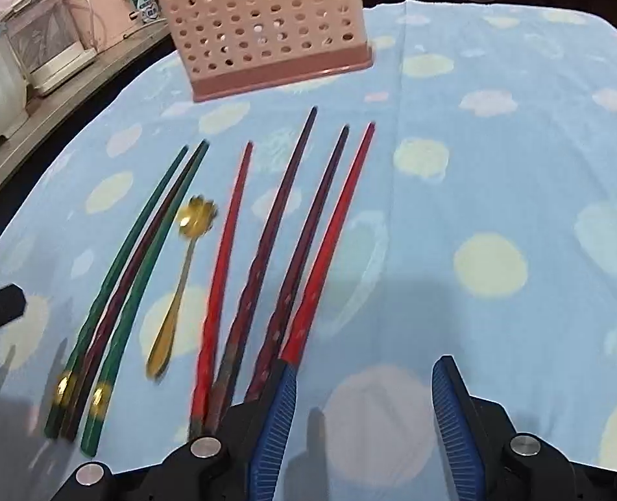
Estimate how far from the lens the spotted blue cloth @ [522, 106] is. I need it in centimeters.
24.4

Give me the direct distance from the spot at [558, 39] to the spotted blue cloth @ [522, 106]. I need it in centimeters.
18.2

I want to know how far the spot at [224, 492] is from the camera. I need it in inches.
2.7

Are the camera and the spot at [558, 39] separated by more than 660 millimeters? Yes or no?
no

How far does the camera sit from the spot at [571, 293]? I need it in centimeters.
14.5

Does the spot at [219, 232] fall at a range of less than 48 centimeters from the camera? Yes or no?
yes

